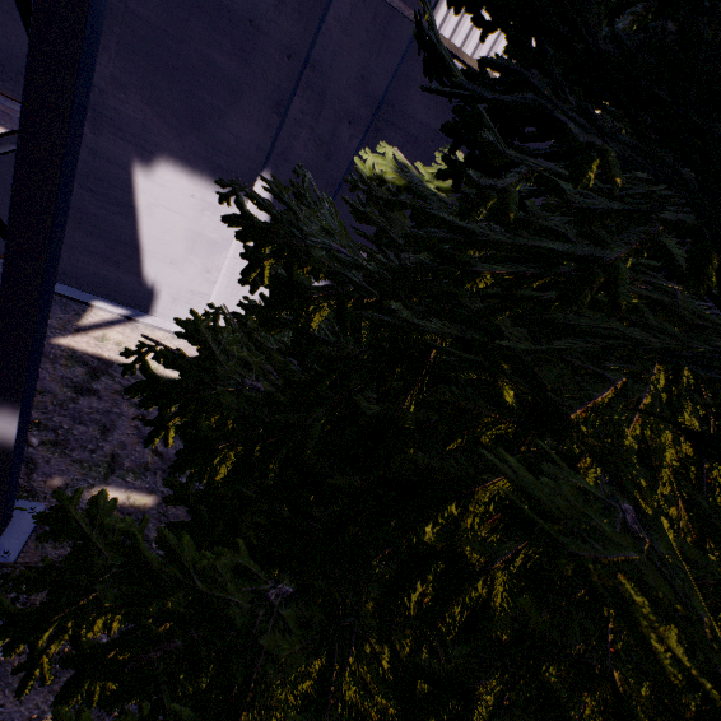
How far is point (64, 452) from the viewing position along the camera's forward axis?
414cm

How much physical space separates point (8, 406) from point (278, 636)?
2.30m

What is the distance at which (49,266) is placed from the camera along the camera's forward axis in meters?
2.16

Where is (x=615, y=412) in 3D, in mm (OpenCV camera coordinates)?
(891, 176, 1415)

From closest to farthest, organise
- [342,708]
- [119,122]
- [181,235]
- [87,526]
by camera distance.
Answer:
[342,708] → [87,526] → [119,122] → [181,235]

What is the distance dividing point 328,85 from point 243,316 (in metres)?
3.12

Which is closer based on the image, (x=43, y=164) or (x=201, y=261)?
(x=43, y=164)

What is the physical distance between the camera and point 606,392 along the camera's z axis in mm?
1447

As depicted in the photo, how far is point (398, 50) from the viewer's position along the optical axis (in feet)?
14.8

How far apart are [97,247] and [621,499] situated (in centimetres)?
654

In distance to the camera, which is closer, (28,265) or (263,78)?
(28,265)

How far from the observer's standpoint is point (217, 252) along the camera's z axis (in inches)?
230

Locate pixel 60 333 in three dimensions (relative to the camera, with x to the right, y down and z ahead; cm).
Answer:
(-382, -36, 525)

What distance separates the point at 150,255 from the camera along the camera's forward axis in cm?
575

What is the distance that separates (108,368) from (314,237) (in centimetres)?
430

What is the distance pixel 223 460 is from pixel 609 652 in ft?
6.45

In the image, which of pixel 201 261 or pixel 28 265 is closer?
pixel 28 265

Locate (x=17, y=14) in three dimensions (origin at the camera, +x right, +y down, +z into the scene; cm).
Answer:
(-355, -358, 414)

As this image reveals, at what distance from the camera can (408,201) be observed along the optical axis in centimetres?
280

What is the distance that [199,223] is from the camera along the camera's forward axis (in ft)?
18.3

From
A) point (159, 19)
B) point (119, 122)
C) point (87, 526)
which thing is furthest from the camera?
point (119, 122)

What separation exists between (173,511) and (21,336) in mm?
2530

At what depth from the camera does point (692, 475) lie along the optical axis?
1.57 meters
